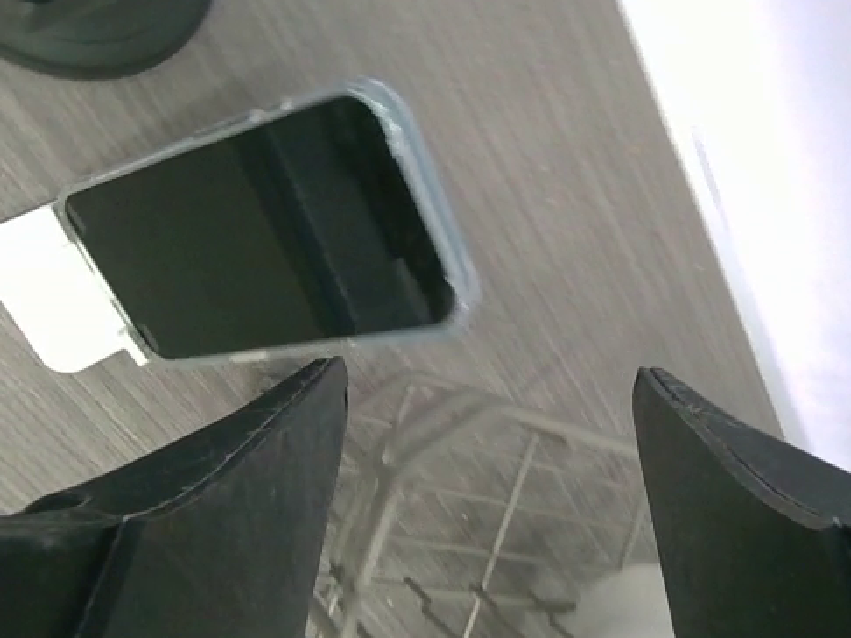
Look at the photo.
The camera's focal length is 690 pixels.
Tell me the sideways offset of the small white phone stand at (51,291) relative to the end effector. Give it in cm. Left by 18.1 cm
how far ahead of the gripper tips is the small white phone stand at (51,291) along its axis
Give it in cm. About 9.7 cm
